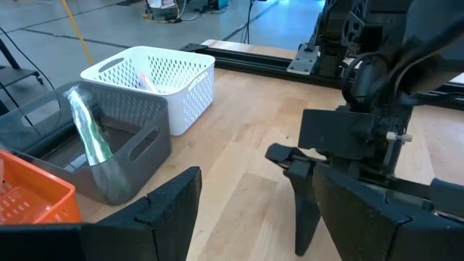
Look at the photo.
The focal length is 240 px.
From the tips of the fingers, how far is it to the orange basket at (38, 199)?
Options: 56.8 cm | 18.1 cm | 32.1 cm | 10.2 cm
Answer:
32.1 cm
